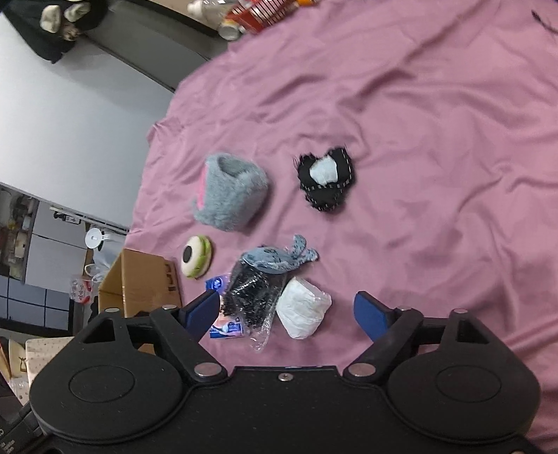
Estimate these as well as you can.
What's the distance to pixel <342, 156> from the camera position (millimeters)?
237 millimeters.
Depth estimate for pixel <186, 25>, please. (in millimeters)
566 millimeters.
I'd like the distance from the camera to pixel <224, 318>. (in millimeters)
270 millimeters.
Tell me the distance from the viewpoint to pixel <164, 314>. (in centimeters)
8.6 centimeters.
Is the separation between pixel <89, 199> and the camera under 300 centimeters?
Yes.
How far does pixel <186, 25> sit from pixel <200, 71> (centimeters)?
21.6 centimeters.
